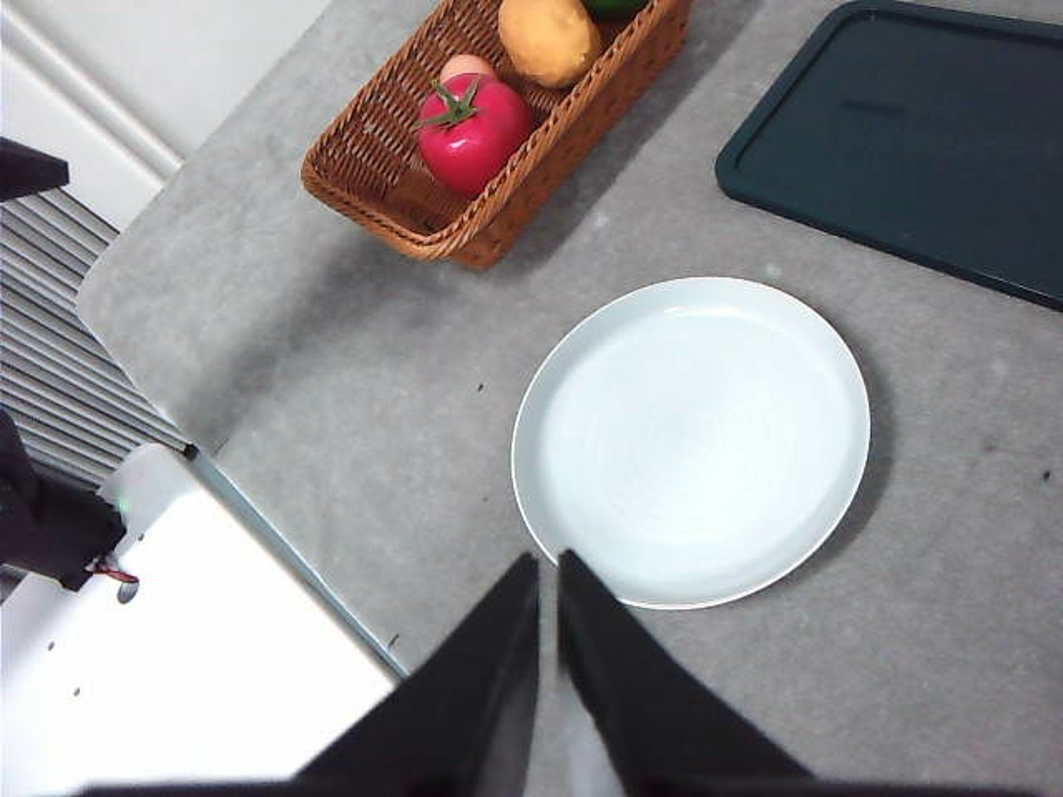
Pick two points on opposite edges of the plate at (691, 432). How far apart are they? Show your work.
Actual size ≈ 18.4 cm
Opposite edges: (547, 357), (837, 522)
Size in the image = √((837 - 547)² + (522 - 357)²) = 334 px
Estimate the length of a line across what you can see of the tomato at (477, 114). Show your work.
Actual size ≈ 7.6 cm
Opposite edges: (431, 172), (503, 83)
Size in the image = √((503 - 431)² + (172 - 83)²) = 114 px
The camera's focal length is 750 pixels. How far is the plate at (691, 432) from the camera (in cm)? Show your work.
Distance = focal length · actual size / size in the image = 750 · 18.4 / 334 = 41.3 cm
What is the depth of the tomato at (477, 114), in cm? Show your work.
Distance = focal length · actual size / size in the image = 750 · 7.6 / 114 = 50.0 cm
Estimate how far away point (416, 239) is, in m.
0.471
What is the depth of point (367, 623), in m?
0.431
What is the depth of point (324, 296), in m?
0.583
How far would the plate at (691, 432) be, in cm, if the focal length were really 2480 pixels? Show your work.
Distance = focal length · actual size / size in the image = 2480 · 18.4 / 334 = 136.6 cm
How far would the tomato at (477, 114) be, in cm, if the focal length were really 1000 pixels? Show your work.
Distance = focal length · actual size / size in the image = 1000 · 7.6 / 114 = 66.7 cm
